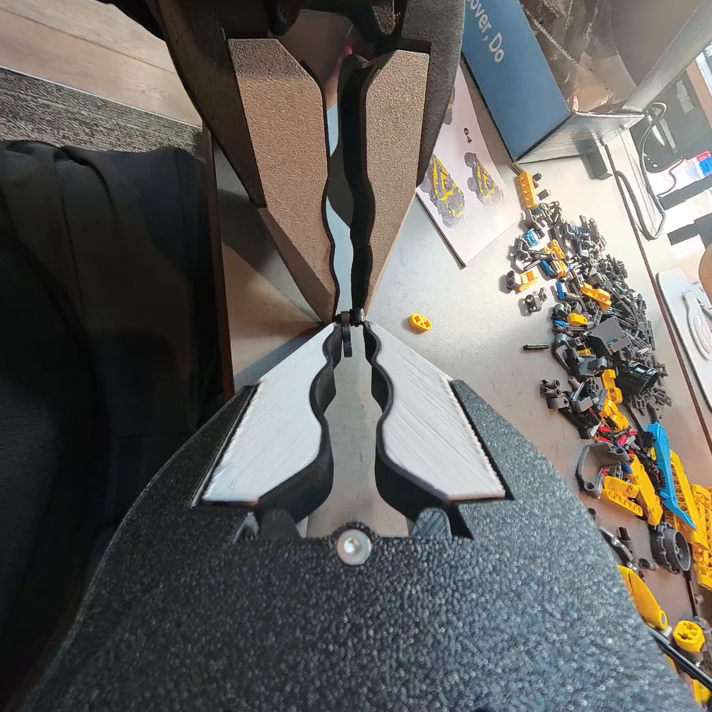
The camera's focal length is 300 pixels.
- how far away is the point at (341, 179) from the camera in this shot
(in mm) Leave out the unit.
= 147
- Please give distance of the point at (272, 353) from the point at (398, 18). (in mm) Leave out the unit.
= 126
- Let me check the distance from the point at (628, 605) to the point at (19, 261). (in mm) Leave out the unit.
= 229
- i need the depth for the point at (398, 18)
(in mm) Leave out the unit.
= 94
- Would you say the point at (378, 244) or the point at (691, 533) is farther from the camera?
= point at (691, 533)
